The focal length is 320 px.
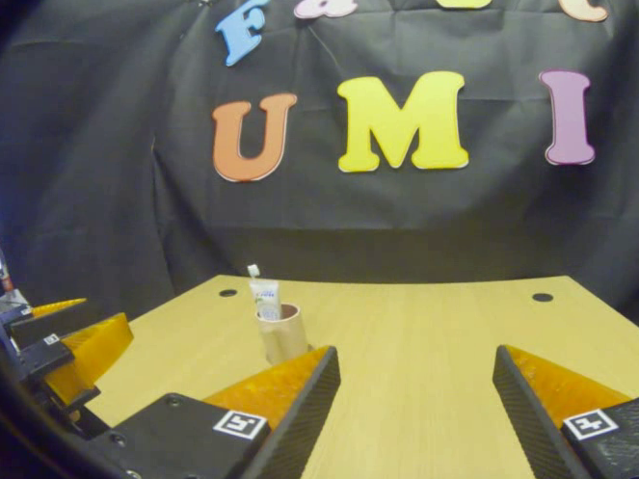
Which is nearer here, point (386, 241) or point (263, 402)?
point (263, 402)

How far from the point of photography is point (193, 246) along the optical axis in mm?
1007

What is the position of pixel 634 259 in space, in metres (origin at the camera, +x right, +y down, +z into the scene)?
(0.851, 0.088, 0.515)

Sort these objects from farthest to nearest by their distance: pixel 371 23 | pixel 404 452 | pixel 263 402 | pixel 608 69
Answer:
pixel 371 23 → pixel 608 69 → pixel 404 452 → pixel 263 402

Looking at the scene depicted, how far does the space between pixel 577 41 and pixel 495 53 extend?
0.280m

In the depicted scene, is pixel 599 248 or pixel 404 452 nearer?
pixel 404 452

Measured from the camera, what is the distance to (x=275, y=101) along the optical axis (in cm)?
84.2

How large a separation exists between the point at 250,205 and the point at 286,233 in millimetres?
150

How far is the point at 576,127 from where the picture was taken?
52.5cm

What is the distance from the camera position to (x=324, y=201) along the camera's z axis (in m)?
0.830

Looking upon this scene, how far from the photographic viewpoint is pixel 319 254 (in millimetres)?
861

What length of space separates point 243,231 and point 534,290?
82.8 cm

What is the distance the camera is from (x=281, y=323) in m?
0.460

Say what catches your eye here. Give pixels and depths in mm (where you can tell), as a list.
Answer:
- cup (284, 334): 464 mm
- toothpaste tube (265, 299)

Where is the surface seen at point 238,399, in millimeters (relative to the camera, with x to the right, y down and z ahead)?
(-36, 68, 101)

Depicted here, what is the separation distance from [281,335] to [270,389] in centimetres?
36.9

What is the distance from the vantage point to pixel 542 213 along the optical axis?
0.627m

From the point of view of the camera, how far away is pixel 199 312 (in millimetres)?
695
